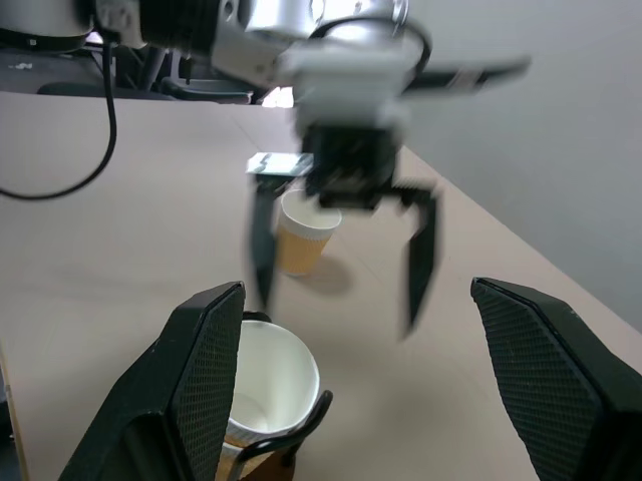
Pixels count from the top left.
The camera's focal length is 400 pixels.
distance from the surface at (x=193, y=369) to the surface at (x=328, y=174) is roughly 0.156 m
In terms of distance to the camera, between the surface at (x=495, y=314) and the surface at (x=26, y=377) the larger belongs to the surface at (x=26, y=377).
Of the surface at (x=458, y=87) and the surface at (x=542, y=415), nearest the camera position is the surface at (x=542, y=415).
